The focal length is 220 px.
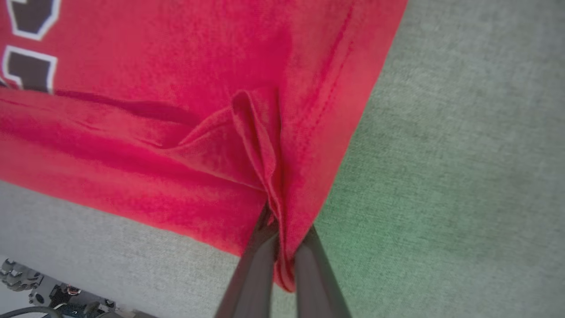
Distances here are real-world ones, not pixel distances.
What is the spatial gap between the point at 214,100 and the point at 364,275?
4.19 inches

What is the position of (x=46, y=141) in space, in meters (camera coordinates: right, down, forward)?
(-0.113, -0.009, 0.099)

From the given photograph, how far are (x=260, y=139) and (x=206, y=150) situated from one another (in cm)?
2.4

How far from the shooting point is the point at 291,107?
0.082 metres

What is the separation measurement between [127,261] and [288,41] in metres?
0.144

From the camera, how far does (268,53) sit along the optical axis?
0.266 ft

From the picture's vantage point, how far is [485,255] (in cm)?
9.2

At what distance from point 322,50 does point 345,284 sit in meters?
0.107

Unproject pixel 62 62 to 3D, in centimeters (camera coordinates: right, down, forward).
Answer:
(-9.8, -4.4, 9.2)

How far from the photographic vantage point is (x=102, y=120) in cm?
9.3

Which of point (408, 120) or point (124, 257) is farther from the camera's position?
point (124, 257)

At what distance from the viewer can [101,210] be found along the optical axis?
107 millimetres

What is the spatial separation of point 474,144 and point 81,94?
0.167m

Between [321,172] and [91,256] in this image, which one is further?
[91,256]

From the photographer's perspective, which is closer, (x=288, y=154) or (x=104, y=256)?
(x=288, y=154)

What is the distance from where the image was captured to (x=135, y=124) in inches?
3.60

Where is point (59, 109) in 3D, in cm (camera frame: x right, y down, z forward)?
(-10.1, -2.3, 9.5)

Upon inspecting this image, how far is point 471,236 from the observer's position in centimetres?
9.1

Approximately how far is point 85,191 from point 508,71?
0.189 m

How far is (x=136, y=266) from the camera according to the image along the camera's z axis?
0.405ft

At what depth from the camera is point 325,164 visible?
3.39 inches
